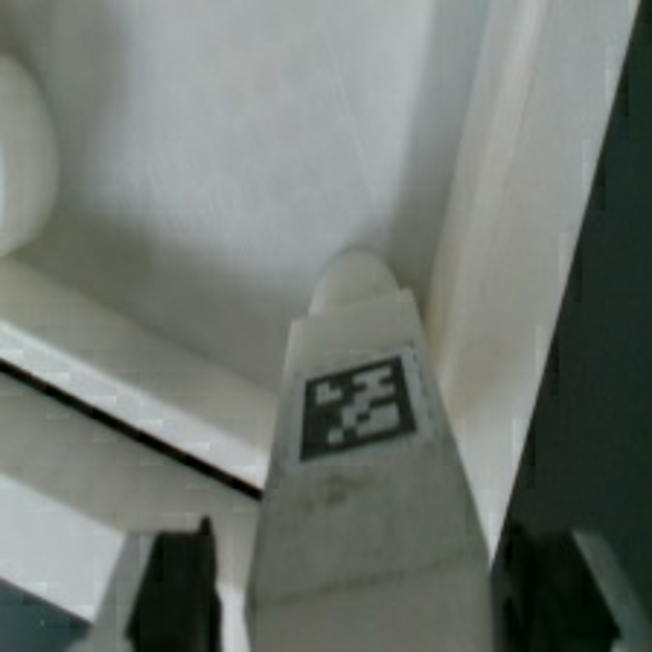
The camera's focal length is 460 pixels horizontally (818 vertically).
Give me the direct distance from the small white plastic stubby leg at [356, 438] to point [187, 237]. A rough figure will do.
~9 cm
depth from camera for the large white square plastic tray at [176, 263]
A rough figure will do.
It's about 15 cm away.
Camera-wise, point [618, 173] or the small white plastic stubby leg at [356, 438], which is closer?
That would be the small white plastic stubby leg at [356, 438].
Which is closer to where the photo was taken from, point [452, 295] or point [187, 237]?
Point [452, 295], I think.
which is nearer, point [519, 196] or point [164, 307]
Point [519, 196].
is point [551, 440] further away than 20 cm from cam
nope
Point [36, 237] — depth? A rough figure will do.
About 15 cm from the camera.
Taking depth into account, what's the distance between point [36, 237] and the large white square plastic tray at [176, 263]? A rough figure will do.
roughly 4 cm
